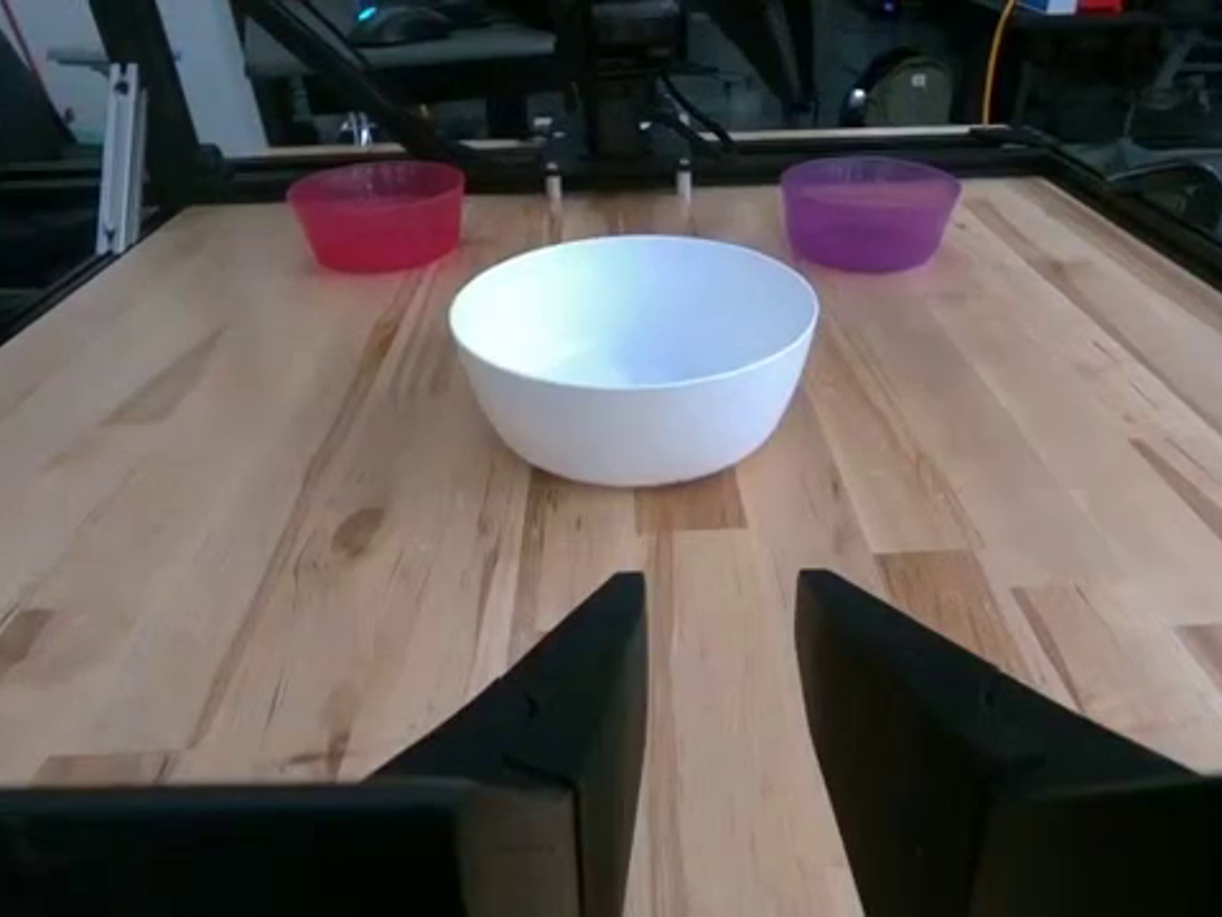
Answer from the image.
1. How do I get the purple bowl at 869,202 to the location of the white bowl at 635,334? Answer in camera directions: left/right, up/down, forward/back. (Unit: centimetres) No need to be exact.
15 centimeters left / 10 centimeters down / 9 centimeters back
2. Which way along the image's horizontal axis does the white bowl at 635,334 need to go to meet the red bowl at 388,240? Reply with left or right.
Left
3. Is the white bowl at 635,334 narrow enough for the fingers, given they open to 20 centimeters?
Yes
